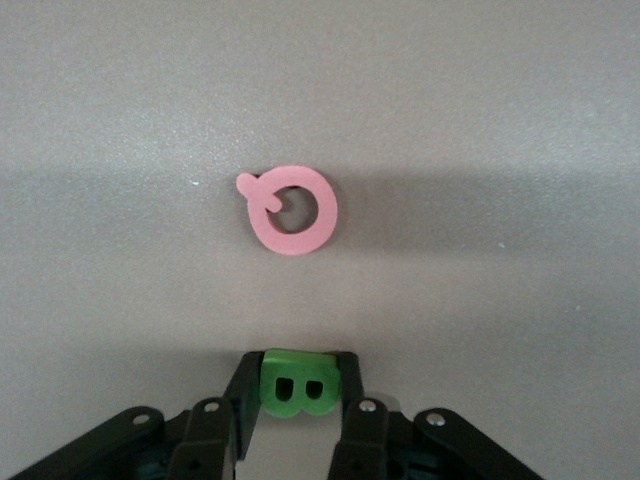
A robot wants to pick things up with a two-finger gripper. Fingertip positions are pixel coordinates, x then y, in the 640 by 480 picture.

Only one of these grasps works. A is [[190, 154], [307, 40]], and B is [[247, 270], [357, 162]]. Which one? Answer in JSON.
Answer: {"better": "B", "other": "misses"}

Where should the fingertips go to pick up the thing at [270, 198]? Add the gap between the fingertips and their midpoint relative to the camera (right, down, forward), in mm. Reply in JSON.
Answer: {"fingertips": [[239, 140], [335, 269]], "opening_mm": 60, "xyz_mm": [-13, -14, 146]}

